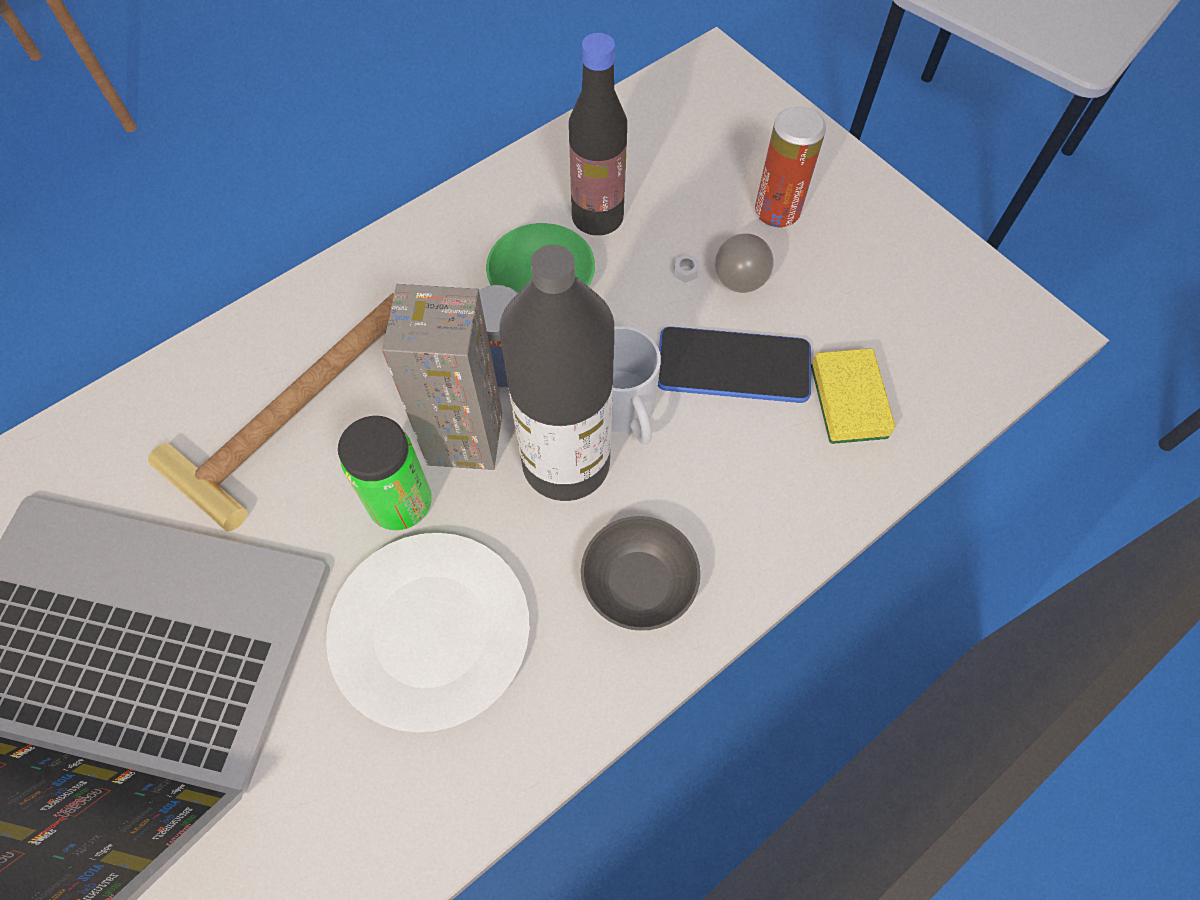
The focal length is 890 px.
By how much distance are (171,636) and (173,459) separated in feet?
0.56

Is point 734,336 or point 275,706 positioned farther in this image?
point 734,336

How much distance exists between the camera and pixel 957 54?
2249 millimetres

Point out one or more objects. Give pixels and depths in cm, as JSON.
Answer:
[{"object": "nut", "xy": [688, 263], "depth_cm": 98.8}, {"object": "can", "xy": [789, 166], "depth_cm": 92.9}]

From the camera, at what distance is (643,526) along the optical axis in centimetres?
83.0

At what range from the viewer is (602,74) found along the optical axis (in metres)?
0.83

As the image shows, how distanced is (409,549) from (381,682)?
0.402 ft

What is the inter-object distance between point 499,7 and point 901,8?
3.578 feet

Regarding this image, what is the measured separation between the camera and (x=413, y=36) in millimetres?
2268

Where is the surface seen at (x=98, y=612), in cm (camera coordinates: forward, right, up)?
(80.1, -45.1, -14.6)

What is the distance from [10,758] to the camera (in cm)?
71.8

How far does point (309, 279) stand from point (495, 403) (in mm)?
292

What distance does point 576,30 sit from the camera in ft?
7.49

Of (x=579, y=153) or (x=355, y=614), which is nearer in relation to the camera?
(x=355, y=614)

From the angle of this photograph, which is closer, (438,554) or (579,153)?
(438,554)

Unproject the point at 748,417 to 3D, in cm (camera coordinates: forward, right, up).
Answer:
(90.8, 15.2, 3.3)

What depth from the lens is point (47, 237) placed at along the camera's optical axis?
1.97 meters

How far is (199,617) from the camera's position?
80.0cm
